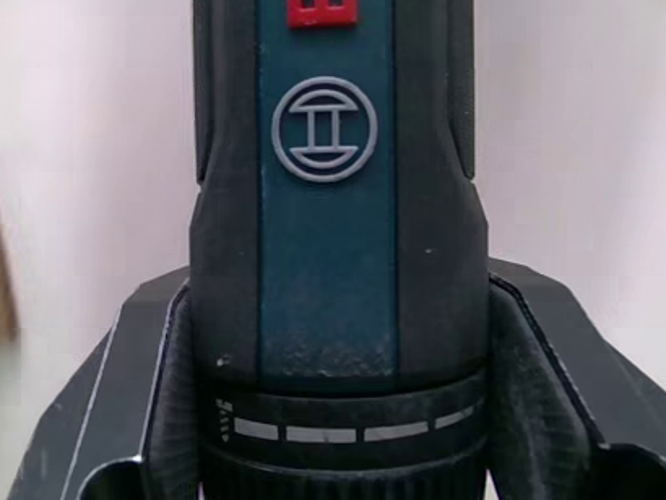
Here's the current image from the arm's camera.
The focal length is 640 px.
Operator: How far is it from the spot at (265,262) over to the electric screwdriver seen at (335,184)? I need it in centimetres. Use a full sentence.
Robot: distance from the spot at (265,262) to the electric screwdriver seen at (335,184) is roughly 1.2 centimeters
Operator: What's the depth to the spot at (406,408)? I need it in centimetres. Use a full sentence.
Robot: The spot at (406,408) appears at a camera distance of 7.1 centimeters.
Operator: In this picture, how far from the camera is the spot at (44,255)? I need it in centimetres. Use a full sentence.
Robot: The depth of the spot at (44,255) is 14.4 centimeters.
Operator: What distance separates the electric screwdriver seen at (335,184) from the camera? I need it in centimetres. Use a full sentence.
Robot: From the lens, the electric screwdriver seen at (335,184) is about 7.0 centimeters away.
Operator: how far away is the spot at (265,262) from the camera in this shot
I need it in centimetres. Use a full sentence.
Robot: From where the picture was taken, the spot at (265,262) is about 7.1 centimeters away.
Operator: How far is the spot at (44,255) to the spot at (554,318)? I need it in centimetres. Use a full sentence.
Robot: The real-world distance between the spot at (44,255) and the spot at (554,318) is approximately 11.6 centimeters.
Operator: Distance of the spot at (320,413) from the lens? I need it in centimetres. Use a full sentence.
Robot: In this image, the depth of the spot at (320,413) is roughly 7.0 centimeters.
Operator: How far from the spot at (424,385) is the spot at (325,338)? I need it in centimetres. Use a full sentence.
Robot: distance from the spot at (325,338) to the spot at (424,385) is roughly 1.2 centimeters
